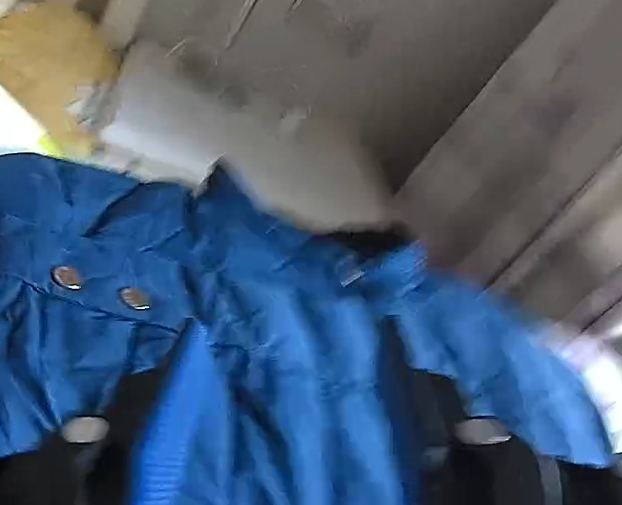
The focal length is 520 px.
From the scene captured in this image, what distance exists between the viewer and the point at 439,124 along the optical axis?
1.163 metres

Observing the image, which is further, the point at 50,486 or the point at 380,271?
the point at 380,271

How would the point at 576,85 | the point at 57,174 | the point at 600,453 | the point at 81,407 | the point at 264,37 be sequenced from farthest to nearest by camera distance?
the point at 264,37, the point at 576,85, the point at 600,453, the point at 57,174, the point at 81,407

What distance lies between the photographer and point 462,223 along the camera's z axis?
2.988ft

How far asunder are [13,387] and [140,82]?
706 millimetres

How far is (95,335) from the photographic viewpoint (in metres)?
0.178

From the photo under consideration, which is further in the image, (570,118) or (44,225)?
(570,118)

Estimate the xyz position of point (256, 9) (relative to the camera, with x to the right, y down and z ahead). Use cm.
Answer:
(-10.5, -46.2, 91.4)

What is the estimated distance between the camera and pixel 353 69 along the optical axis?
1038 millimetres

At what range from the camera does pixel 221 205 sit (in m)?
0.326

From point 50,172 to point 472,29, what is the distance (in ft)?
3.316

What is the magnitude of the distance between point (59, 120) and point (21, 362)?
0.544 metres

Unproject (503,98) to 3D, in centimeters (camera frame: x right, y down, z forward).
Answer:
(34.4, -26.7, 85.1)

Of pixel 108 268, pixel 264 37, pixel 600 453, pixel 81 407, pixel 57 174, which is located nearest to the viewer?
pixel 81 407

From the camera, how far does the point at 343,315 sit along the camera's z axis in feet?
0.953

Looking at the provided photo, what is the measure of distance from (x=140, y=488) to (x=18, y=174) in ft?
0.735

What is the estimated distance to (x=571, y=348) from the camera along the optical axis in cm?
52.9

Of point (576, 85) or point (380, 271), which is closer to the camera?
point (380, 271)

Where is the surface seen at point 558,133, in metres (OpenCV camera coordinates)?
(0.438, -0.203, 0.828)

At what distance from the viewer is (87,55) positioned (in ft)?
2.368

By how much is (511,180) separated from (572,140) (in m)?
0.136

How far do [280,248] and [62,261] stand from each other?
0.156 m

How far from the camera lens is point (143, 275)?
0.718 ft
